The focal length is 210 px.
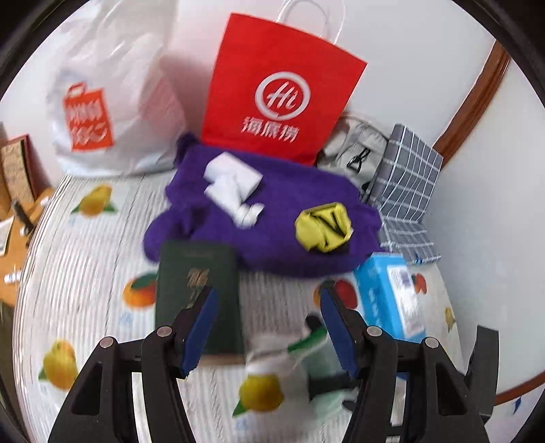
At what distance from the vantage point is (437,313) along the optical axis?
35.3 centimetres

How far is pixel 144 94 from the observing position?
17.3 cm

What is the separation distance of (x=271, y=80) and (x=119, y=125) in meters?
0.22

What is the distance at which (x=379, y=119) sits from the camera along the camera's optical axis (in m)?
0.45

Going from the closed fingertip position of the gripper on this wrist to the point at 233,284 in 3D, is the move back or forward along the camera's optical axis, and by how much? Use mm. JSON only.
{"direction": "forward", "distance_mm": 60}

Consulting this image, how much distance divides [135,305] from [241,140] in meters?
0.30

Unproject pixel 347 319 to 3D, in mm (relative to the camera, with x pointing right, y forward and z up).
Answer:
(34, 83, -36)

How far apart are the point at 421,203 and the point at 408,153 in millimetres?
199

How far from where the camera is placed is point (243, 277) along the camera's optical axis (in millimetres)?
265

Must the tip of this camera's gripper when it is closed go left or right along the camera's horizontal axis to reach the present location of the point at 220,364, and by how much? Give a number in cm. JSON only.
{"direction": "left", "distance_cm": 4.0}

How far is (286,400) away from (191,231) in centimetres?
24.5

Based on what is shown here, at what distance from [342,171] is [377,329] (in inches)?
16.16

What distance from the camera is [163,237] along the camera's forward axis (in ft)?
0.70

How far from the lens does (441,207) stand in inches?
21.60

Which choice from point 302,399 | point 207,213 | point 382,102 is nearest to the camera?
point 302,399

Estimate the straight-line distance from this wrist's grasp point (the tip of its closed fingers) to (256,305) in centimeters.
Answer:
13.0

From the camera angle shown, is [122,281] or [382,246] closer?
[122,281]

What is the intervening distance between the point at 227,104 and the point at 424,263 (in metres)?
0.56

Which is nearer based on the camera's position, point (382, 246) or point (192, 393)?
point (192, 393)

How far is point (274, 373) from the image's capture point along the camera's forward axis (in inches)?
7.49

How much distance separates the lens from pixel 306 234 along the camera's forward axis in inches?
12.43

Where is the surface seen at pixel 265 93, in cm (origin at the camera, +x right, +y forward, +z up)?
(-0.5, 27.0, 22.1)

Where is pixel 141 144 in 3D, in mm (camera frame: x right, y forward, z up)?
(-181, 237, 131)

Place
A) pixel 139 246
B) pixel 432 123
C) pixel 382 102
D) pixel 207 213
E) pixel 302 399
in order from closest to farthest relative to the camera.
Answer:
pixel 302 399 < pixel 139 246 < pixel 207 213 < pixel 382 102 < pixel 432 123

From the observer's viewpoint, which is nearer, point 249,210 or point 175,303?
point 175,303

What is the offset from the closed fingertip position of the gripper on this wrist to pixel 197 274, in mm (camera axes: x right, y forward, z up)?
(-65, 52, 0)

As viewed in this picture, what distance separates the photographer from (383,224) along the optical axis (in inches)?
15.09
